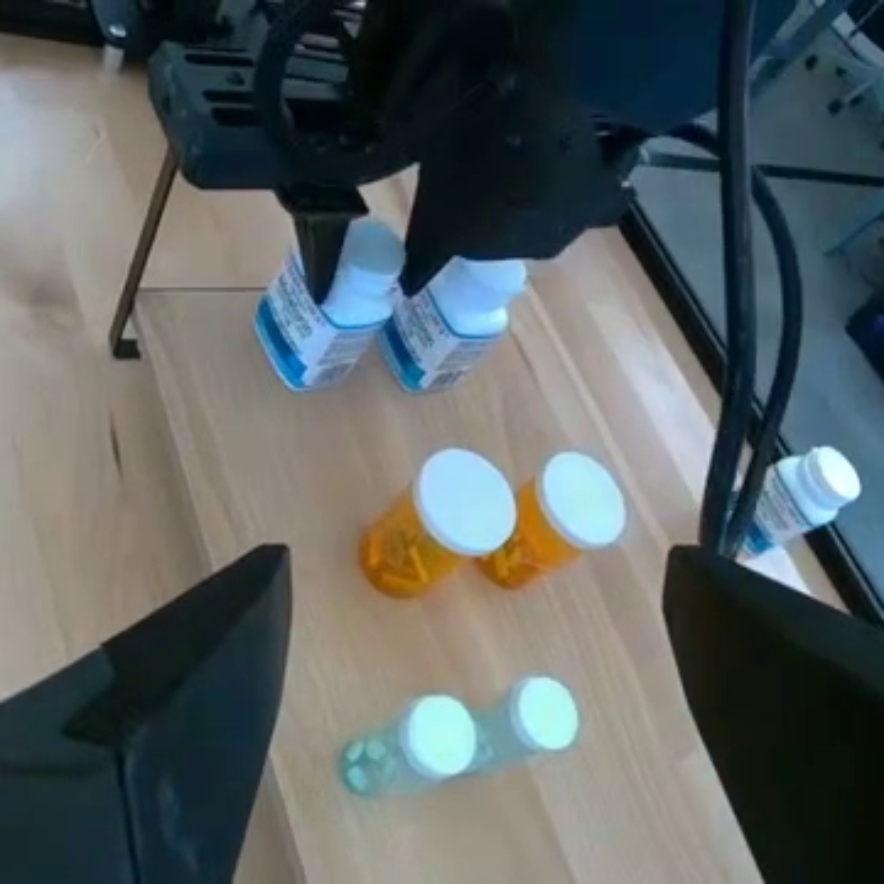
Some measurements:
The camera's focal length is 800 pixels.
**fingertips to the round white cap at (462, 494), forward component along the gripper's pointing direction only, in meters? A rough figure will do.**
0.20 m

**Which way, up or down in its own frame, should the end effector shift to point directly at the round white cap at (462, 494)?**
down

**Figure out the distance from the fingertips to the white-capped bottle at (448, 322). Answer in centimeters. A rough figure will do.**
29 cm

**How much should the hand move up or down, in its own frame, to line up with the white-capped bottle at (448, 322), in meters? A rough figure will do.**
0.03 m down

